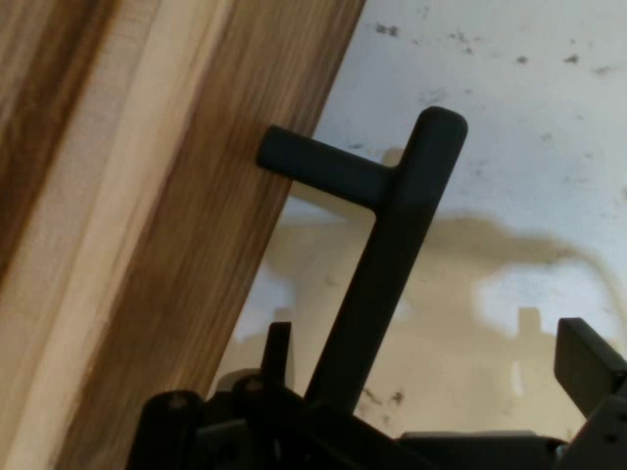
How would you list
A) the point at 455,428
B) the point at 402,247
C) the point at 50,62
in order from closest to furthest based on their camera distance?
1. the point at 50,62
2. the point at 402,247
3. the point at 455,428

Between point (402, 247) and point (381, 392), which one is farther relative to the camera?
point (381, 392)

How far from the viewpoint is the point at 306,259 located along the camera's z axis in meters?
0.246

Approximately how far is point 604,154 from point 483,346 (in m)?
0.086

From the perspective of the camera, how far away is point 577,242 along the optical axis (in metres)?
0.226

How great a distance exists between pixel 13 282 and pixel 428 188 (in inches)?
4.27

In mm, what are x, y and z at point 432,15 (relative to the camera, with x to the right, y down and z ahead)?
(48, -90, 245)

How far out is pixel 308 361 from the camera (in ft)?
0.794

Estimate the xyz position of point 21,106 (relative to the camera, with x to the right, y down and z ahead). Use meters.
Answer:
(-0.060, -0.026, 0.122)

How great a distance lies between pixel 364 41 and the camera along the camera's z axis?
24.9cm

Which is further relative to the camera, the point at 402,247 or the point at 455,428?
the point at 455,428

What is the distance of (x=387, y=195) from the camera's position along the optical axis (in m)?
0.173

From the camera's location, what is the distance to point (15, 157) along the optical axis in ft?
0.410

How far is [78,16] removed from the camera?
0.413 feet

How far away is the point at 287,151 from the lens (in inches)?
7.06

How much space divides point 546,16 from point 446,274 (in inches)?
4.30

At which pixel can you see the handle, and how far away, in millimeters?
(393,246), 170 millimeters

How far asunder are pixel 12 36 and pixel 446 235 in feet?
0.548
